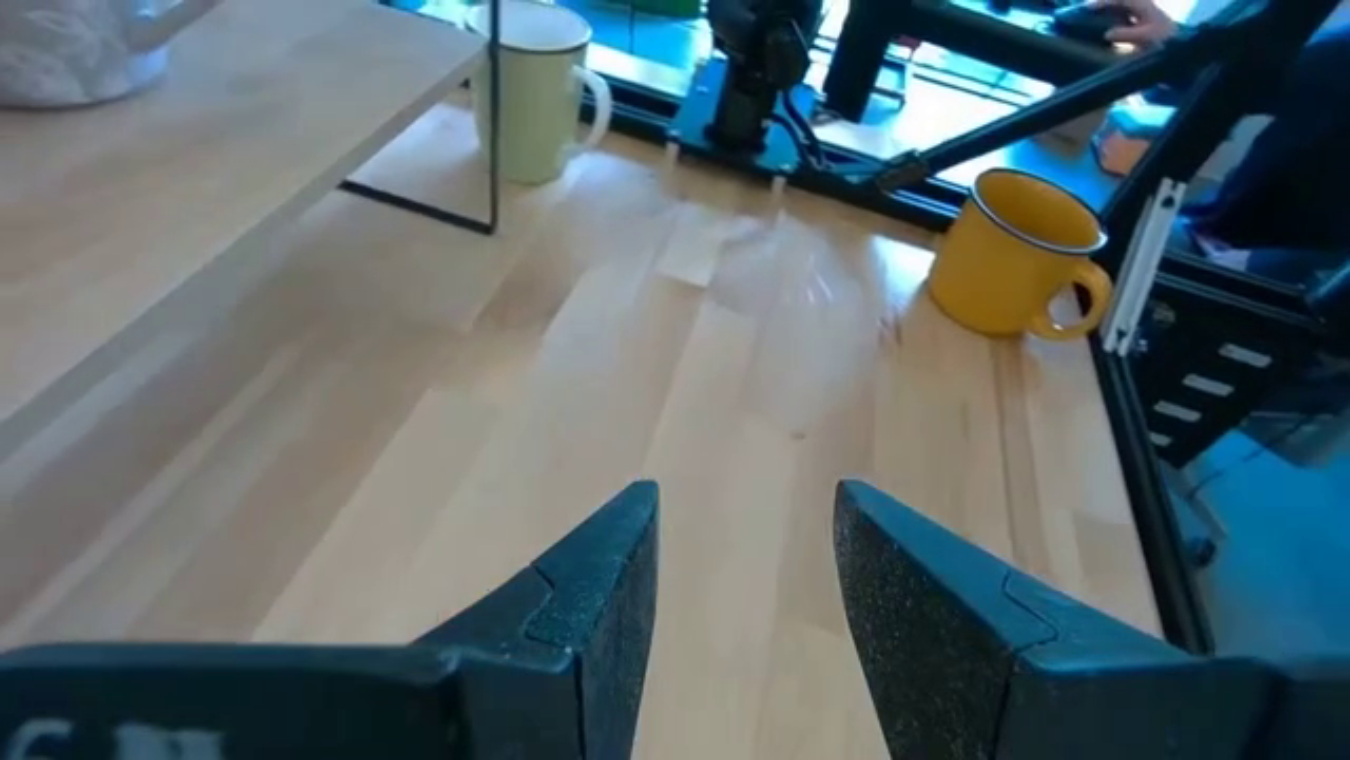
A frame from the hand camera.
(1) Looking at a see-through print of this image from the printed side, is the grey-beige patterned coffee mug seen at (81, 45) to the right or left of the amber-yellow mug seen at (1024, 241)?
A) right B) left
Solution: B
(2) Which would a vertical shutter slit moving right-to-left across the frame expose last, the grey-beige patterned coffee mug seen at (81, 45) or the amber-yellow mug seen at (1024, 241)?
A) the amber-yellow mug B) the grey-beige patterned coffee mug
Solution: B
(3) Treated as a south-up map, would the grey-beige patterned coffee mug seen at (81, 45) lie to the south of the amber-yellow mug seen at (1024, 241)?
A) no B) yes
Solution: B
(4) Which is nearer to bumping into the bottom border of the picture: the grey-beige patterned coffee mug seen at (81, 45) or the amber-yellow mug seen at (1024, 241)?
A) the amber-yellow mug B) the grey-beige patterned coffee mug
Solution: A
